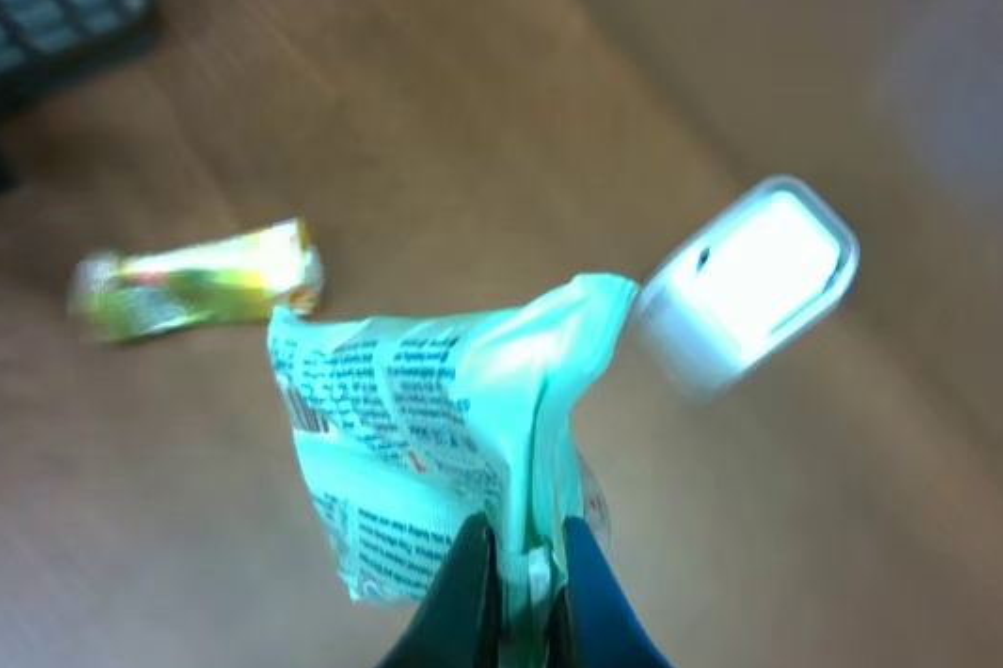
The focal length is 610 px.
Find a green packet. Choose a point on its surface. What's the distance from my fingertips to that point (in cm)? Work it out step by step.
Where the fingertips would meet: pixel (523, 552), depth: about 9.5 cm
Green packet: pixel (211, 283), depth: about 38.0 cm
Ahead = object depth - fingertip depth = 38.0 - 9.5 = 28.5 cm
Right of the fingertips: about -19.6 cm
Down from the fingertips: about -6.3 cm
Total distance = sqrt(ahead^2 + right^2 + down^2) = sqrt(28.5^2 + (-19.6)^2 + (-6.3)^2) = 35.2 cm
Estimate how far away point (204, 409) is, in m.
0.400
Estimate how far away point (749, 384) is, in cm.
46.8
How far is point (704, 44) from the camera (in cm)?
50.2
